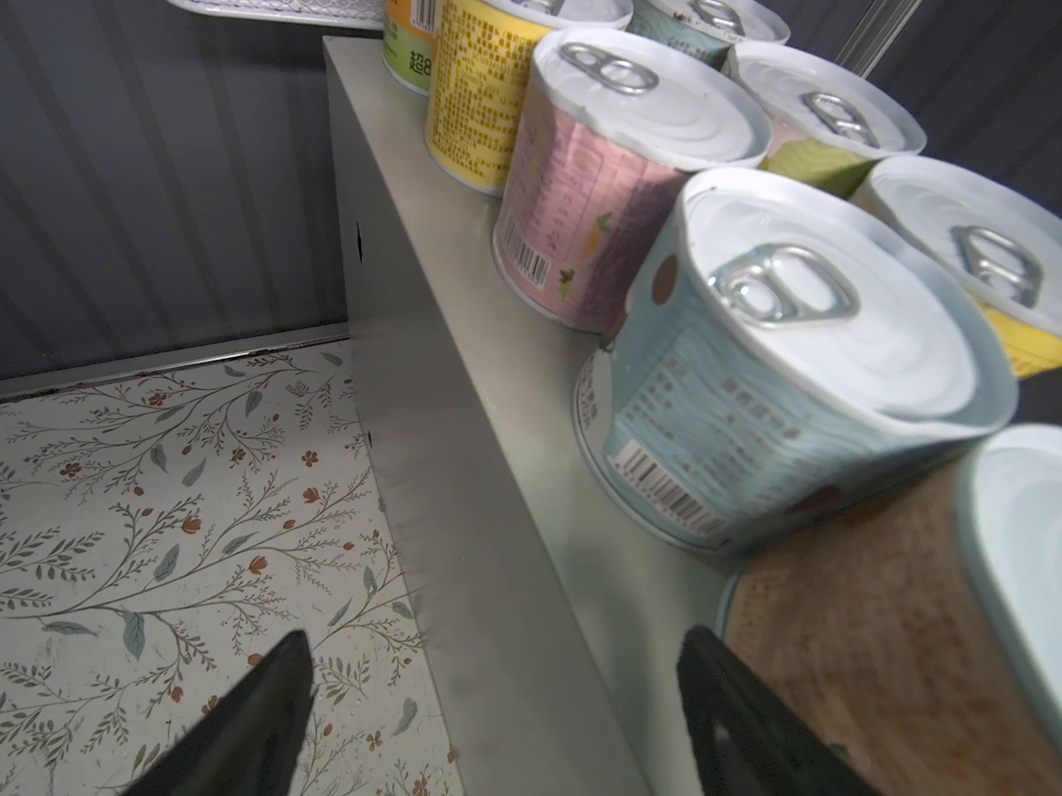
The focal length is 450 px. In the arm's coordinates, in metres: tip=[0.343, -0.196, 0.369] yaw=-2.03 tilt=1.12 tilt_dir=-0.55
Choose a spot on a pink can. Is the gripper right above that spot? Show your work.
Pink can: at (634, 117)
Where the gripper would land: (415, 735)
Gap right in the image ≈ 0.031 m
Gap up in the image ≈ 0.117 m
Image right, in the arm's axes = (cos(yaw), sin(yaw)) = (cos(-2.03), sin(-2.03)) = (-0.443, -0.896)
Image up, in the arm's axes = (-sin(yaw), cos(yaw)) = (0.896, -0.443)
Move = gap right × image right + gap up × image up = 0.031 × (-0.443, -0.896) + 0.117 × (0.896, -0.443) = (0.091, -0.080) m
Goal = tip + move = (0.343, -0.196) + (0.091, -0.080) = (0.434, -0.276) m
Length of the move = √(0.091² + (-0.080)²) = 0.121 m
Lined up (within 0.02 m)? 0.121 ≥ 0.02, so no
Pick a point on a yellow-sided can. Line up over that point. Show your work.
Yellow-sided can: at (488, 37)
Where the gripper would land: (415, 735)
Gap right in the image ≈ -0.010 m (measured in the arm's xy plane; from this camera angle, the point appears right of the landing spot)
Gap up in the image ≈ 0.168 m
Image right, in the arm's axes = (cos(yaw), sin(yaw)) = (cos(-2.03), sin(-2.03)) = (-0.443, -0.896)
Image up, in the arm's axes = (-sin(yaw), cos(yaw)) = (0.896, -0.443)
Move = gap right × image right + gap up × image up = -0.010 × (-0.443, -0.896) + 0.168 × (0.896, -0.443) = (0.155, -0.065) m
Goal = tip + move = (0.343, -0.196) + (0.155, -0.065) = (0.498, -0.261) m
Length of the move = √(0.155² + (-0.065)²) = 0.168 m
Lined up before the move (within 0.02 m)? 0.168 ≥ 0.02, so no
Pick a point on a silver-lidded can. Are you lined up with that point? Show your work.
Silver-lidded can: at (798, 355)
Where the gripper would land: (415, 735)
Gap right in the image ≈ 0.047 m
Gap up in the image ≈ 0.038 m
Image right, in the arm's axes = (cos(yaw), sin(yaw)) = (cos(-2.03), sin(-2.03)) = (-0.443, -0.896)
Image up, in the arm's axes = (-sin(yaw), cos(yaw)) = (0.896, -0.443)
Move = gap right × image right + gap up × image up = 0.047 × (-0.443, -0.896) + 0.038 × (0.896, -0.443) = (0.013, -0.059) m
Goal = tip + move = (0.343, -0.196) + (0.013, -0.059) = (0.356, -0.255) m
Length of the move = √(0.013² + (-0.059)²) = 0.060 m
Lined up (within 0.02 m)? 0.060 ≥ 0.02, so no
